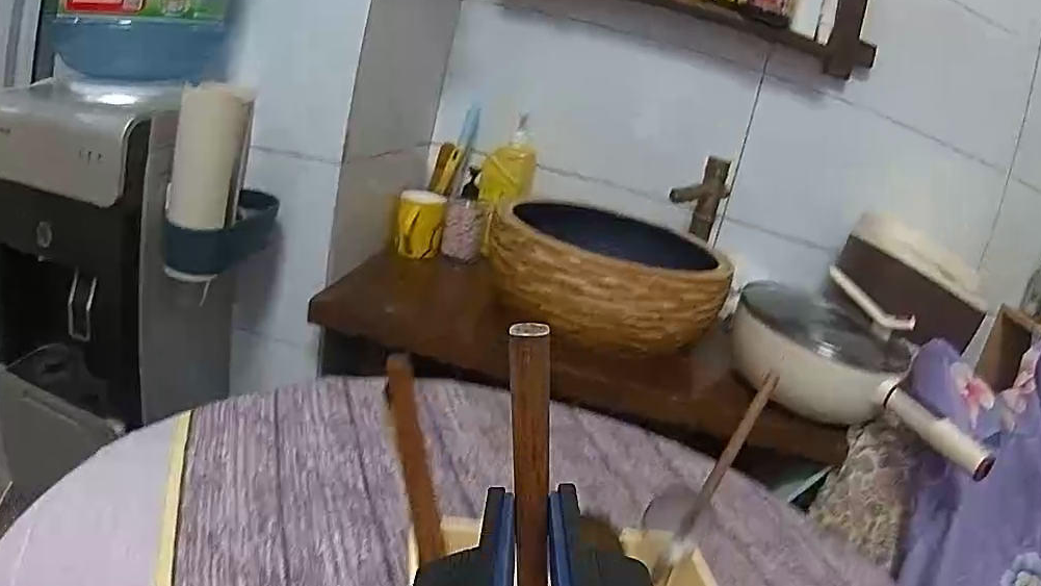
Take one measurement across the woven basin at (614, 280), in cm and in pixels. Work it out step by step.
Physical size ≈ 34.2 cm
Edge pixels: (491, 247), (718, 313)
Apparent size = √((718 − 491)² + (313 − 247)²) = 236 px
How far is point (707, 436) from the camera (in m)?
0.87
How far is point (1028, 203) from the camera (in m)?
1.06
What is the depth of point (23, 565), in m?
0.32
